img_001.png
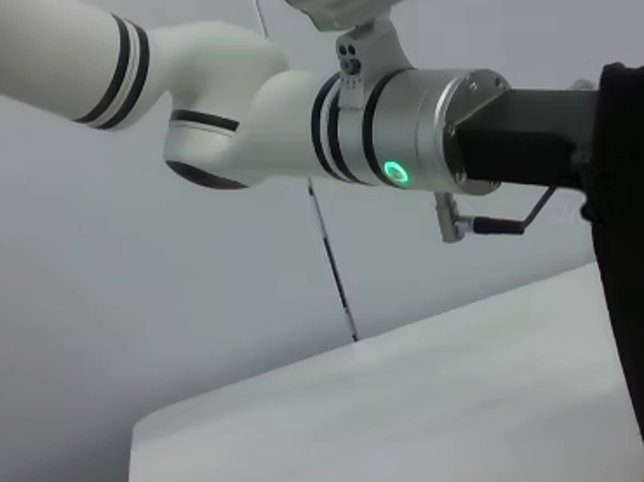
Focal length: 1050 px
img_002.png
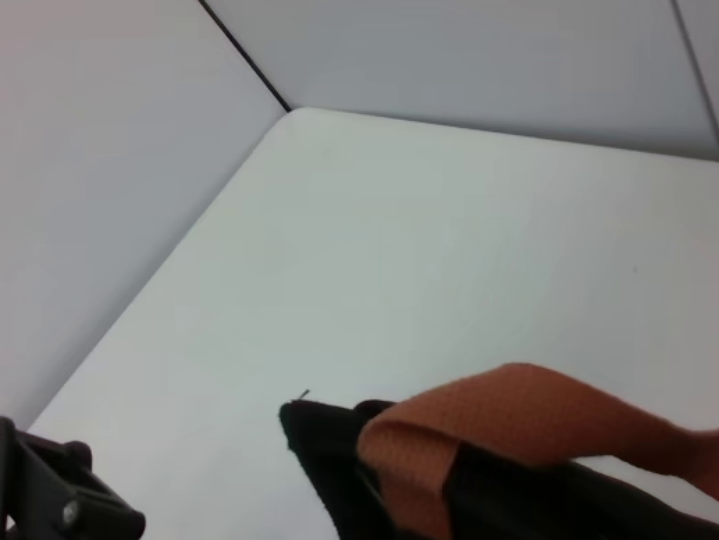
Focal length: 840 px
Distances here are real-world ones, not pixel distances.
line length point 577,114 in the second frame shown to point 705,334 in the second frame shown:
17.9 centimeters
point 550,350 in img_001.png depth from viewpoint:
70.9 centimeters
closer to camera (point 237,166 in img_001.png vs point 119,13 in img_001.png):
Point 237,166 in img_001.png
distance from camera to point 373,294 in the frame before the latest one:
87.8 centimeters
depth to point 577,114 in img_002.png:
53.6 centimeters
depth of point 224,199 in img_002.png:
74.4 centimeters
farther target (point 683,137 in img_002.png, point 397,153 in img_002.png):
Point 397,153 in img_002.png
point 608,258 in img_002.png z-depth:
47.9 centimeters
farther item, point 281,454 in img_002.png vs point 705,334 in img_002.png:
Point 281,454 in img_002.png
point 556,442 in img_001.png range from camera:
56.4 centimeters
